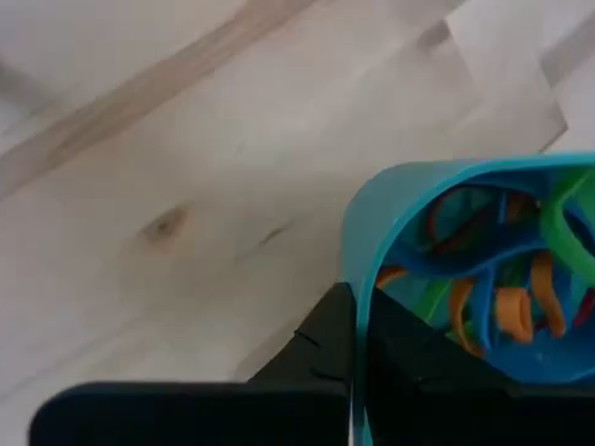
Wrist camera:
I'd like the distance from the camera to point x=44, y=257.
About 13.6 cm.

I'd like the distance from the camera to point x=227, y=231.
About 15.6 cm.

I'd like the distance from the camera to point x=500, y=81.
About 19.7 cm.

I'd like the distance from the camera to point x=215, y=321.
About 15.7 cm.

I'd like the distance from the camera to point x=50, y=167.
About 13.6 cm.

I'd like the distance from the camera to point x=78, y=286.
About 14.0 cm.

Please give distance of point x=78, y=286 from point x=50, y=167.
About 4.1 cm.

